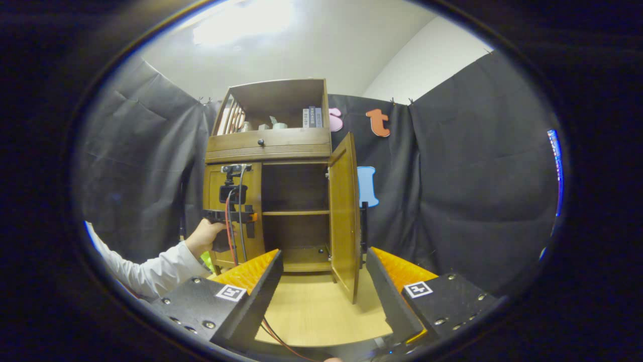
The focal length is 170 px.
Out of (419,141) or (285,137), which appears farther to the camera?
(419,141)

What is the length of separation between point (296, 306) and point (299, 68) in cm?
277.7

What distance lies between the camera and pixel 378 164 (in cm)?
109.5

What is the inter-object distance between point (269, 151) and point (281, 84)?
553 mm

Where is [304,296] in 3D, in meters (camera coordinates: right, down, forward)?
(-0.073, 0.520, 0.511)

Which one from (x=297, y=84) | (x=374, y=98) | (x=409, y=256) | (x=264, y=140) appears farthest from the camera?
(x=374, y=98)

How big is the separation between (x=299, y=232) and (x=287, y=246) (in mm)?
141

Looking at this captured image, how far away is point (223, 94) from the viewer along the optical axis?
1.93m

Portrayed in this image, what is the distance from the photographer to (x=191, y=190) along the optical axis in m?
0.85

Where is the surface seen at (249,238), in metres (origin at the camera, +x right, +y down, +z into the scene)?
(-0.298, 0.248, 0.582)

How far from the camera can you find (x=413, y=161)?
1.08m

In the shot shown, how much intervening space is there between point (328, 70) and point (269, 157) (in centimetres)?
220.8

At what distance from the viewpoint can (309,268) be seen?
2.208 feet

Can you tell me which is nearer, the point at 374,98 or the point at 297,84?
the point at 297,84

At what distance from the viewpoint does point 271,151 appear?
2.059ft

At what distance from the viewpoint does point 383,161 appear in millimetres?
1099

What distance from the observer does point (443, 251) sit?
2.512 feet

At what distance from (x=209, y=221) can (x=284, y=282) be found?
19.90 inches

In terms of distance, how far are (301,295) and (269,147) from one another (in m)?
0.72

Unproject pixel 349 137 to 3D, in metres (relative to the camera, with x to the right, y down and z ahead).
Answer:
(0.069, -0.135, 0.381)

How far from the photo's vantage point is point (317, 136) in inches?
25.97

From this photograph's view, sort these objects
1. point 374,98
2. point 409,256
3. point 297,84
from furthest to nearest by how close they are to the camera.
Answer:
point 374,98 > point 409,256 > point 297,84

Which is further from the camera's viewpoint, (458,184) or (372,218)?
(372,218)
